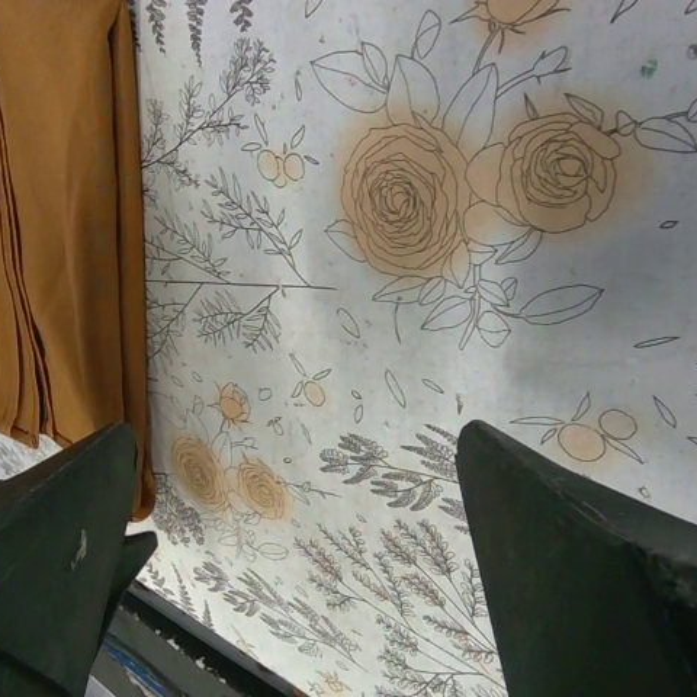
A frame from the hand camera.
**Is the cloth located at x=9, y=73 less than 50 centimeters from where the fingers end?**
yes

